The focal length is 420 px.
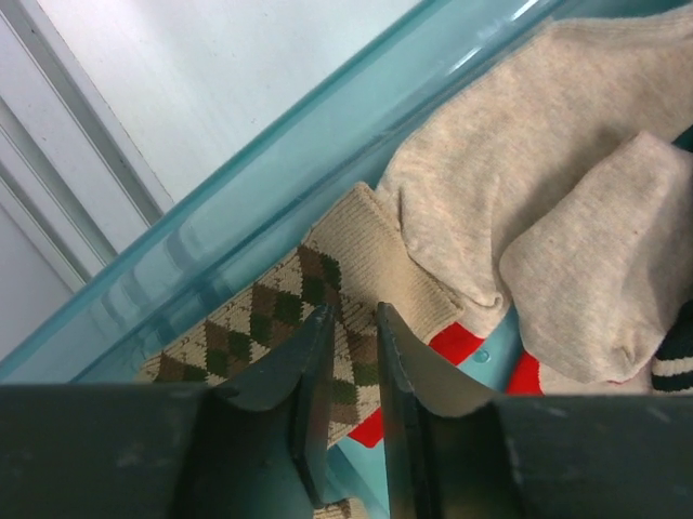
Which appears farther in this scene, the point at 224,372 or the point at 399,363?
the point at 224,372

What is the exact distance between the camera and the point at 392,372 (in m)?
0.088

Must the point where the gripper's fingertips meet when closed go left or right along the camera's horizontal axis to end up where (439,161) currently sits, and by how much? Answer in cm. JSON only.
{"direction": "right", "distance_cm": 3.1}

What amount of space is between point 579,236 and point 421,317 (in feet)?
0.215

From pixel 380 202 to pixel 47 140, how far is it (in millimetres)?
141

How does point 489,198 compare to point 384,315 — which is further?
point 489,198

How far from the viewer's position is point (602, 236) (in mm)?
149

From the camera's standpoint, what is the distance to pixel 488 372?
7.81 inches

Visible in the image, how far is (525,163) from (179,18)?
0.135 metres

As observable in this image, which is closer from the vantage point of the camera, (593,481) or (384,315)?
(593,481)

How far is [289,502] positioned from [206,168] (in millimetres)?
131

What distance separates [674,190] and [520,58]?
70 millimetres

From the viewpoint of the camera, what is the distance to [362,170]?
0.156m

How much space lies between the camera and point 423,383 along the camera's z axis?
0.080 meters

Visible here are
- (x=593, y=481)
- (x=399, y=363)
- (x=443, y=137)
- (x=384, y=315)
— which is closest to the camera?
(x=593, y=481)

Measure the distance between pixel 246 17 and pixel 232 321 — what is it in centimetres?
11.1

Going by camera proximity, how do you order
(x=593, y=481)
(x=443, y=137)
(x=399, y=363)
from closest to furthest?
(x=593, y=481) → (x=399, y=363) → (x=443, y=137)

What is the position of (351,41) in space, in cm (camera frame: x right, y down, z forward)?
(0.0, -7.6, 14.7)

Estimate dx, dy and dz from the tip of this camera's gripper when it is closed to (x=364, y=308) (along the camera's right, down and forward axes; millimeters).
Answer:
(4, -1, 13)

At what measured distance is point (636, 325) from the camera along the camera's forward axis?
159 millimetres

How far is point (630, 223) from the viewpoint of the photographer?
14.7 cm

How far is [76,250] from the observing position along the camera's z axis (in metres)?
0.194

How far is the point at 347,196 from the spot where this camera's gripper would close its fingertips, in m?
0.042

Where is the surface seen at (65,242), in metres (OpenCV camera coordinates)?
(-0.132, -0.008, 0.193)

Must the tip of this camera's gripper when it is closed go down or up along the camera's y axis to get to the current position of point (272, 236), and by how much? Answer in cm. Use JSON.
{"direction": "up", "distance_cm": 2.9}

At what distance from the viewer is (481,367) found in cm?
19.7

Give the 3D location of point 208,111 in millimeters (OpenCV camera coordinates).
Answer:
(-54, -56, 157)
